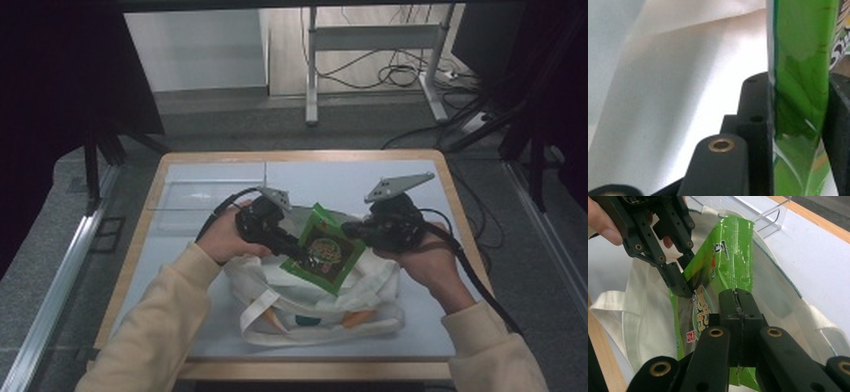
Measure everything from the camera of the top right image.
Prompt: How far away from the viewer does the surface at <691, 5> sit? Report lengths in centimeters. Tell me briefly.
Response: The estimated depth of the surface at <691, 5> from the camera is 22.3 cm.

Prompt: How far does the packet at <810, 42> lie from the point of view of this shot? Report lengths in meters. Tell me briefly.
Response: The estimated depth of the packet at <810, 42> from the camera is 0.083 m.

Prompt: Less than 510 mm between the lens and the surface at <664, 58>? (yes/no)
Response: yes

